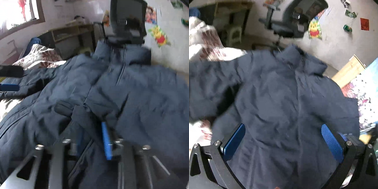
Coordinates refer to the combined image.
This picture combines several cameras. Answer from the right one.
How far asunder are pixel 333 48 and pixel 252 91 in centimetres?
209.7

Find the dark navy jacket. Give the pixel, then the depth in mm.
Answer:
(282, 101), 248 mm

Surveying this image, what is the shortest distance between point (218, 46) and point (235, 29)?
89.1 centimetres

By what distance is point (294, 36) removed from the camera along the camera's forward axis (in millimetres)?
760

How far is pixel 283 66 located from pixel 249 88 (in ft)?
0.48

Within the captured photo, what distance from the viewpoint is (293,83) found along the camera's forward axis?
0.993ft

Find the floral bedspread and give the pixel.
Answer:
(195,46)

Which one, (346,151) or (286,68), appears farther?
(286,68)

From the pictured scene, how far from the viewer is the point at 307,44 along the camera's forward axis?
158.7cm

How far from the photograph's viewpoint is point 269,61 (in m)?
0.29

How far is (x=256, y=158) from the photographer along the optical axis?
0.13 metres

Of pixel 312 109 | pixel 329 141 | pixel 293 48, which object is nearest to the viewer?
pixel 329 141

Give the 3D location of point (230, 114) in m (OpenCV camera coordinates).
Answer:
(-0.120, 0.045, 0.174)

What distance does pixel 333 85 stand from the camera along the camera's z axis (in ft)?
1.27

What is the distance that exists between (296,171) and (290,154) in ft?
0.15

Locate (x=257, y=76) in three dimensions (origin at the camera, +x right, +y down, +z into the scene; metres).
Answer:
(-0.078, -0.056, 0.262)

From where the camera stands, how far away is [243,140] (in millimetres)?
152

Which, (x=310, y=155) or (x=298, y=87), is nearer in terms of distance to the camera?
(x=310, y=155)

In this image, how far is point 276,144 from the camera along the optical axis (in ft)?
0.56
